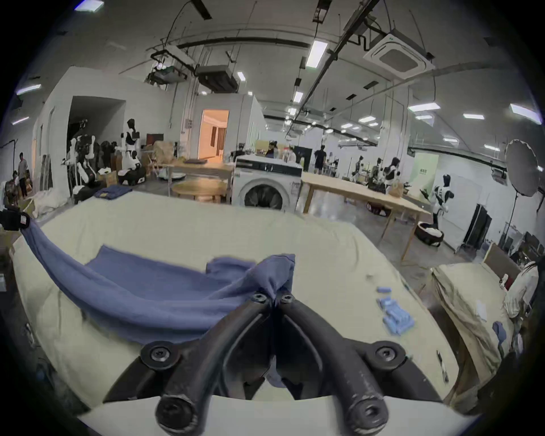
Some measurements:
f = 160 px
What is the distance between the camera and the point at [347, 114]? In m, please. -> 6.770 m
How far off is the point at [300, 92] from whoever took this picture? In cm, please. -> 518.1 cm
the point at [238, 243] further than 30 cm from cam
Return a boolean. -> True
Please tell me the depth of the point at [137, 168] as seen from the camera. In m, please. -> 2.747 m
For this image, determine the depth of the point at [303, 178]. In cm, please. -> 144.1 cm
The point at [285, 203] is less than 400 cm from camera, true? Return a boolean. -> True
